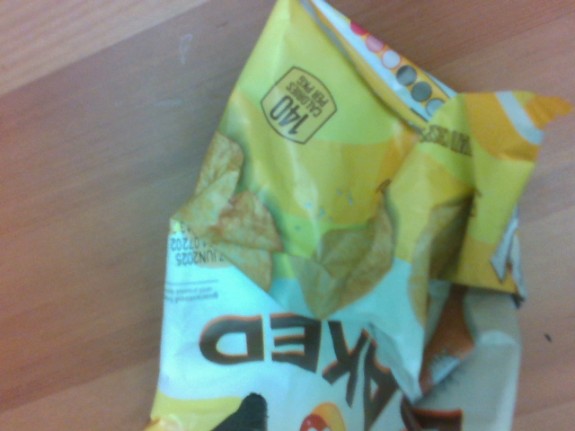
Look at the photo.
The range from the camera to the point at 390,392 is 13.5 cm.
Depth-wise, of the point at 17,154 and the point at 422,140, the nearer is the point at 422,140.
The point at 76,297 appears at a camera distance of 18.4 cm.
